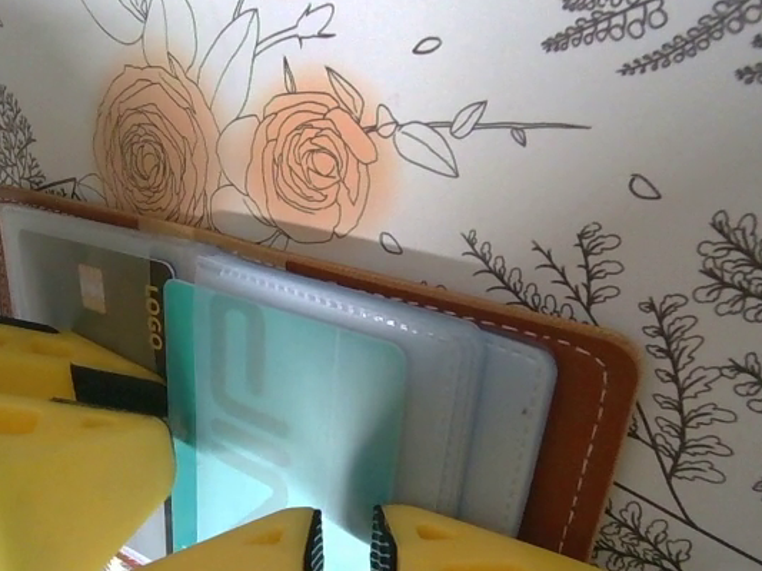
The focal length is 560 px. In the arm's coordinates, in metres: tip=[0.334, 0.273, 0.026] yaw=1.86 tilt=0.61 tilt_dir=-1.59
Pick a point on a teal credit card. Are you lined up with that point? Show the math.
Teal credit card: pixel (288, 401)
Where the gripper would land if lowered vertically: (363, 520)
Offset right in the picture ≈ -0.015 m
Offset up in the picture ≈ 0.018 m
Picture right, in the arm's axes = (cos(yaw), sin(yaw)) = (cos(1.86), sin(1.86)) = (-0.285, 0.958)
Picture up, in the arm's axes = (-sin(yaw), cos(yaw)) = (-0.958, -0.285)
Move = offset right · picture right + offset up · picture up = -0.015 · (-0.285, 0.958) + 0.018 · (-0.958, -0.285) = (-0.013, -0.019) m
New position = tip + move = (0.334, 0.273) + (-0.013, -0.019) = (0.321, 0.254) m
Distance to move = √((-0.013)² + (-0.019)²) = 0.023 m
Lined up (within 0.02 m)? 0.023 ≥ 0.02, so no
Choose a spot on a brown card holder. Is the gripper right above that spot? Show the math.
Brown card holder: pixel (595, 361)
Where the gripper would land if lowered vertically: (363, 520)
Offset right in the picture ≈ 0.032 m
Offset up in the picture ≈ 0.032 m
Picture right, in the arm's axes = (cos(yaw), sin(yaw)) = (cos(1.86), sin(1.86)) = (-0.285, 0.958)
Picture up, in the arm's axes = (-sin(yaw), cos(yaw)) = (-0.958, -0.285)
Move = offset right · picture right + offset up · picture up = 0.032 · (-0.285, 0.958) + 0.032 · (-0.958, -0.285) = (-0.040, 0.022) m
New position = tip + move = (0.334, 0.273) + (-0.040, 0.022) = (0.294, 0.295) m
Distance to move = √((-0.040)² + 0.022²) = 0.046 m
Lined up (within 0.02 m)? 0.046 ≥ 0.02, so no
